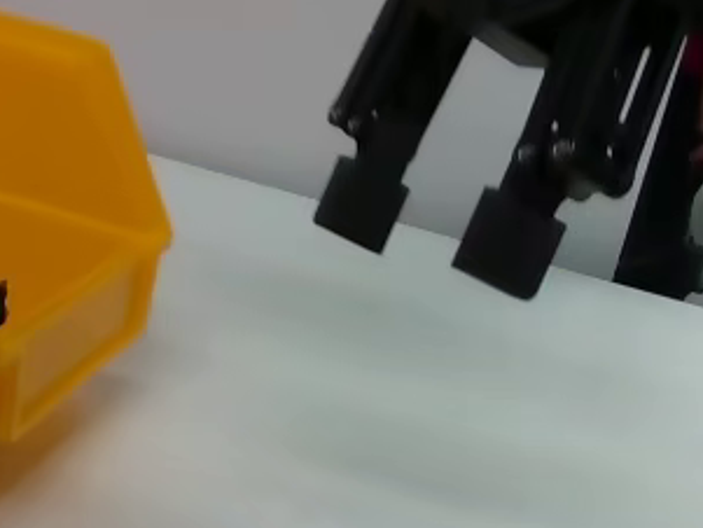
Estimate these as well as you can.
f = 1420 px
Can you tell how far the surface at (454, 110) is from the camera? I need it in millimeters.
Looks like 815 millimeters.
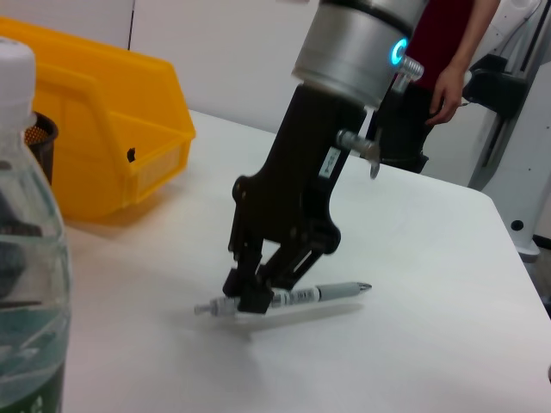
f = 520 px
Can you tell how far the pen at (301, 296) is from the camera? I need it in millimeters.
Looks like 365 millimeters.
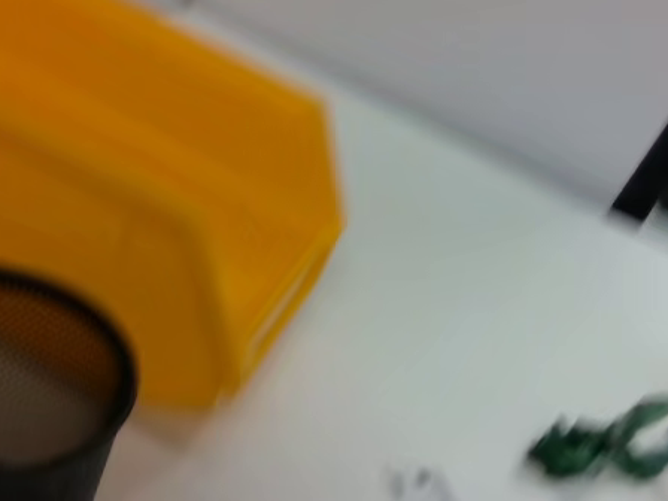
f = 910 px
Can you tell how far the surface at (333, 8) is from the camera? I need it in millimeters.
Looks like 761 millimeters.
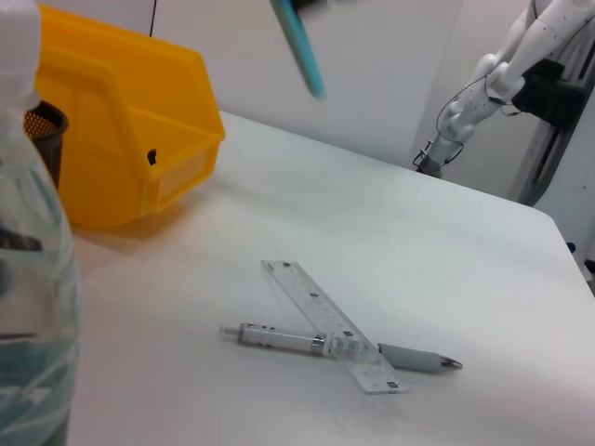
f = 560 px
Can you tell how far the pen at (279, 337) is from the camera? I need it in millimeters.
Looks like 326 millimeters.
